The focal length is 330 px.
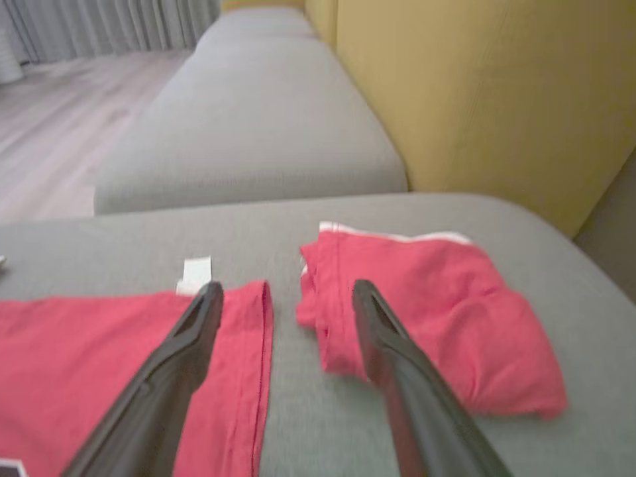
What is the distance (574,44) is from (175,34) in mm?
3486

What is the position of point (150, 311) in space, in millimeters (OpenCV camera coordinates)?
(-134, 58, 245)

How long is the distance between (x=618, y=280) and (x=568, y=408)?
47.7 cm

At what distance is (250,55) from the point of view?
104.6 cm

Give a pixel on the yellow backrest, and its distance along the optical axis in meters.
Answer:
[488,100], 0.466 meters

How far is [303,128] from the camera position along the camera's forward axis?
2.014ft

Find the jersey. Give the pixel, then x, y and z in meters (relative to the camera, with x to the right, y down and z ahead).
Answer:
(57, 344), at (-0.198, 0.080, 0.221)

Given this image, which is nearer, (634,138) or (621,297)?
(621,297)

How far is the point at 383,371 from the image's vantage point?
0.273 ft

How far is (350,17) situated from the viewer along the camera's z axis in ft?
3.63

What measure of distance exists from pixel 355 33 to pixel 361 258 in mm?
983

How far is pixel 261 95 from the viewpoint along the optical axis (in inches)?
28.86

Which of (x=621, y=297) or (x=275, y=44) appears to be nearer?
(x=621, y=297)

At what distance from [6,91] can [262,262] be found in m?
3.16

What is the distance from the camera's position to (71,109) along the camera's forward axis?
1.82 meters

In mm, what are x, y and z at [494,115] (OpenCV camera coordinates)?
(236, -164, 474)

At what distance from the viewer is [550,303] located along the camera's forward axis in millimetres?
297

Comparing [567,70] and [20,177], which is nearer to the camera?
[567,70]

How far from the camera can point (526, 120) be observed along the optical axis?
18.70 inches
